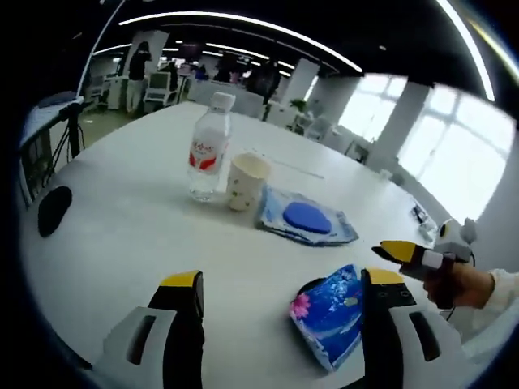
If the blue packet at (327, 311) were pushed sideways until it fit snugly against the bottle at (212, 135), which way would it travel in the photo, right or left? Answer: left
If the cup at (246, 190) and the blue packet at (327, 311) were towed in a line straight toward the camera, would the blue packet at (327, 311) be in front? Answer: yes
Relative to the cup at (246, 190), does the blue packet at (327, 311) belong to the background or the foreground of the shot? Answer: the foreground
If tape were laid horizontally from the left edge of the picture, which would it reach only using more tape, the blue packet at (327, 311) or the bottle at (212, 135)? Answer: the blue packet
